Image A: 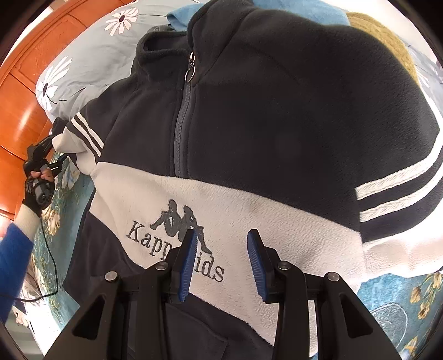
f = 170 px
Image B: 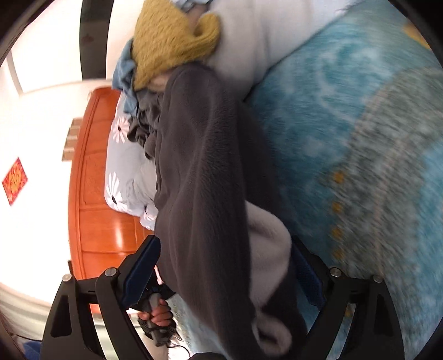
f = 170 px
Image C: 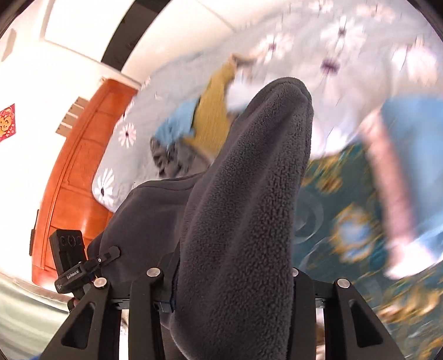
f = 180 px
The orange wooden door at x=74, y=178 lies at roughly 33.5 in from the camera.
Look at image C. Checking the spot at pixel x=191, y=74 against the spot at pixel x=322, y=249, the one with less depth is the spot at pixel x=322, y=249.
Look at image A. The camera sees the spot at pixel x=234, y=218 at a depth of 5.7 in.
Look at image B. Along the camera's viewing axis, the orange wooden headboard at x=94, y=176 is 32.1 in out.
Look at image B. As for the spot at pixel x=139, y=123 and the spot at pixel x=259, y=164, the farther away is the spot at pixel x=139, y=123.
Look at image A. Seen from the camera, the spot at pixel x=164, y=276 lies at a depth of 2.8 in.
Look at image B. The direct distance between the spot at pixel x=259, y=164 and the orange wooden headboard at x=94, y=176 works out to 42.0 in.
